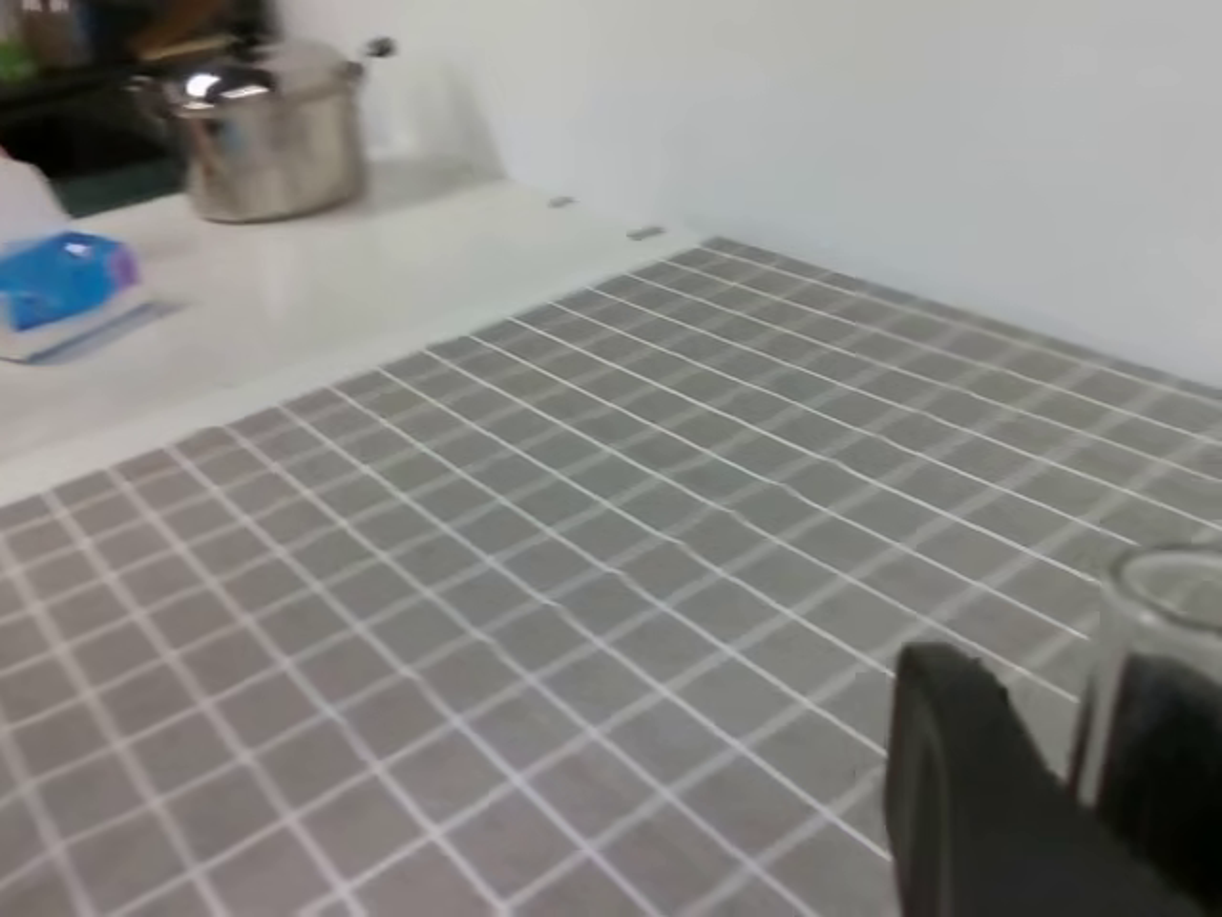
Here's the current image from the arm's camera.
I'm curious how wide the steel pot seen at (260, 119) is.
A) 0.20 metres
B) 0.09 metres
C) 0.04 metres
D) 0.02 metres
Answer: A) 0.20 metres
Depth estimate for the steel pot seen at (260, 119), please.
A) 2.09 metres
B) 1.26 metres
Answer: B) 1.26 metres
